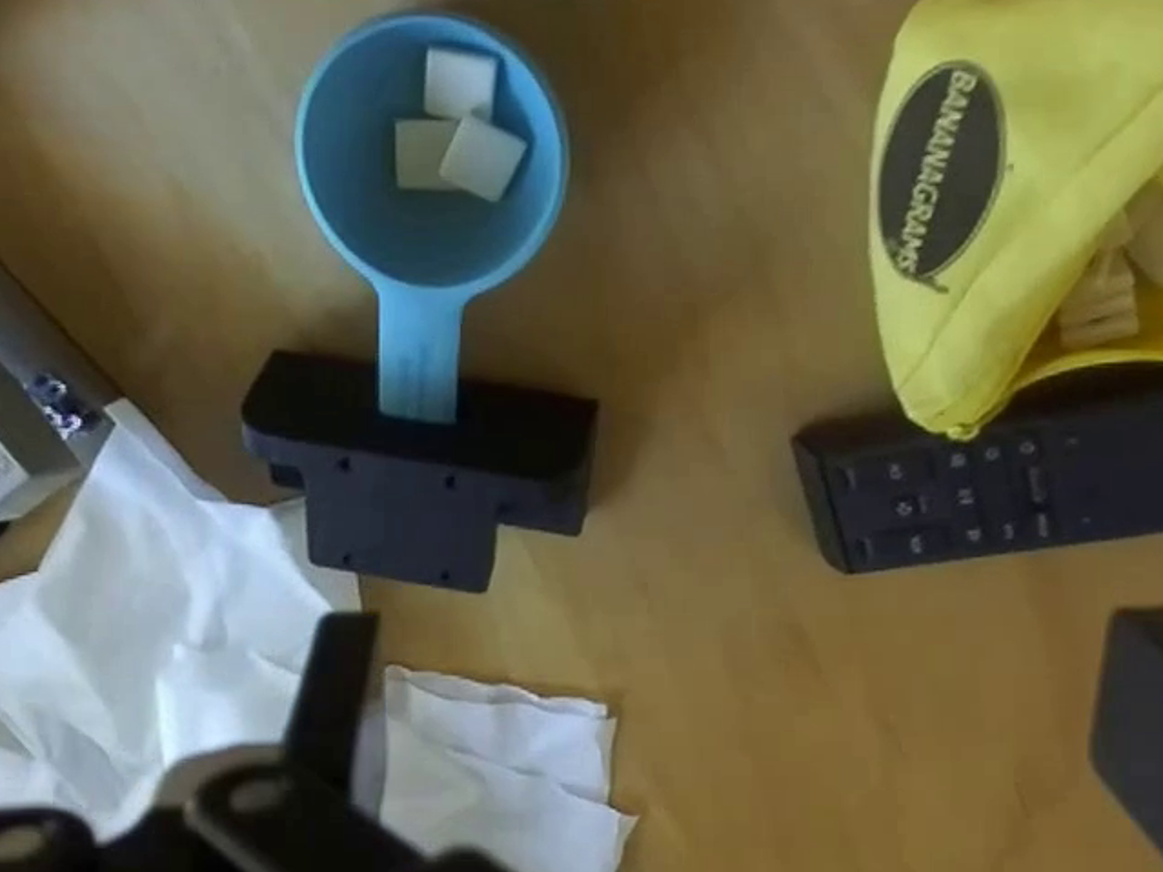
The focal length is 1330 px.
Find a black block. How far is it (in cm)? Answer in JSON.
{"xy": [419, 485], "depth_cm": 36.8}
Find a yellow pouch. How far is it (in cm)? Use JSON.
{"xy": [1072, 68], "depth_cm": 29.3}
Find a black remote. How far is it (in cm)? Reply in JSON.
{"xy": [1162, 450], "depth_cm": 34.7}
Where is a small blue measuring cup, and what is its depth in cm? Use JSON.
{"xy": [430, 243], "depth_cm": 35.6}
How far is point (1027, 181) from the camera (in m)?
0.31
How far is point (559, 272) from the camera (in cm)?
38.2
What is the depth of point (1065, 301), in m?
0.34
